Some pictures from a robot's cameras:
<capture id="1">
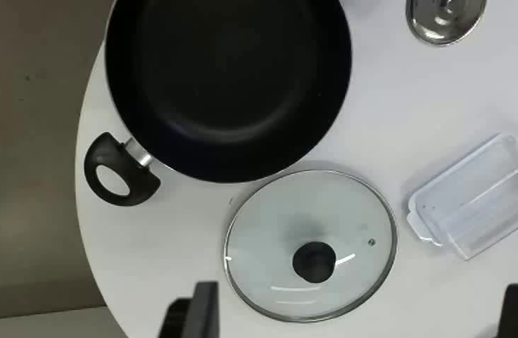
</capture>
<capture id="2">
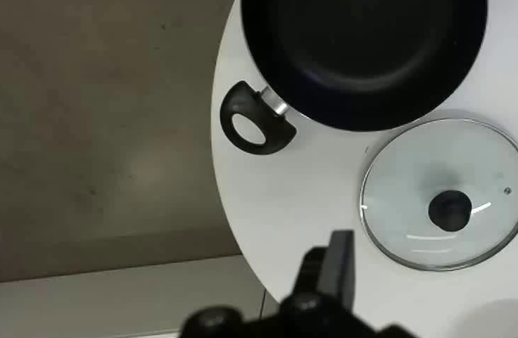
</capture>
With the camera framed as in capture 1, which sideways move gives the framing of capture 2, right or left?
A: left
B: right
A
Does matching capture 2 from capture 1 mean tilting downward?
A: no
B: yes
B
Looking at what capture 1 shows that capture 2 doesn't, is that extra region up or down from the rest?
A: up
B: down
A
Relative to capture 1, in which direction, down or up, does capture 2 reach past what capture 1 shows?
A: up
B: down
B
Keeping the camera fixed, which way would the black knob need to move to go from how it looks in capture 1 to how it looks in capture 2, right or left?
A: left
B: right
B
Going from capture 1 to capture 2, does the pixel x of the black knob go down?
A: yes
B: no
B
